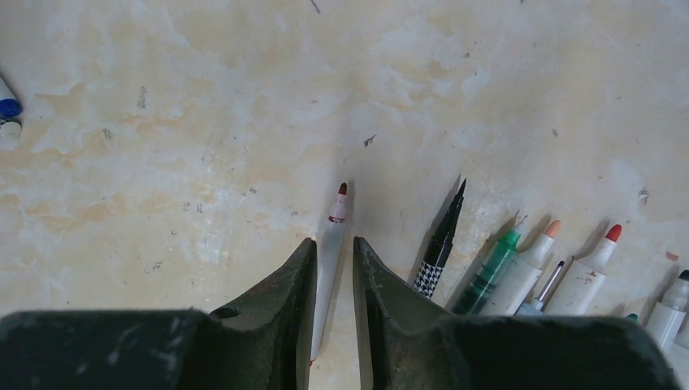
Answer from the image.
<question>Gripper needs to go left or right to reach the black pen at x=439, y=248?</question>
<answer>It's right for the black pen at x=439, y=248.</answer>
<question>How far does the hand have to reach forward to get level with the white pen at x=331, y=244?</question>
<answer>7 mm ahead.</answer>
